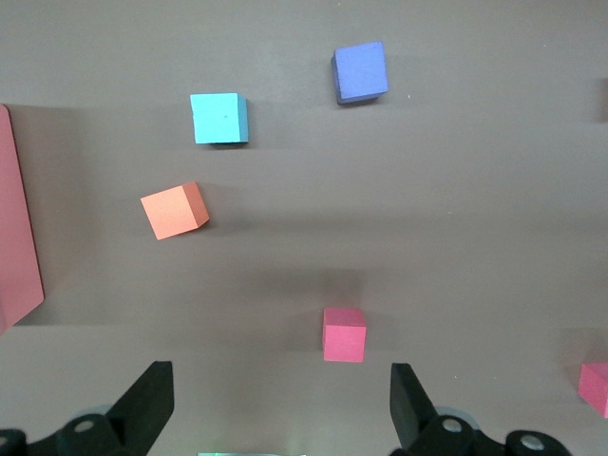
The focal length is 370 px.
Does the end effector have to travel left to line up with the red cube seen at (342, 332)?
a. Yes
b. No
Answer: b
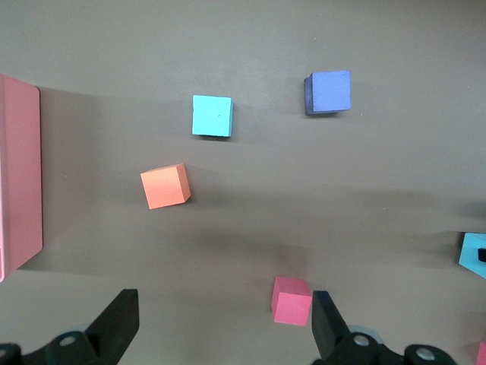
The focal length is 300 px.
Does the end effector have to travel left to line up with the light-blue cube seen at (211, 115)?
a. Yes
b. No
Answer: a
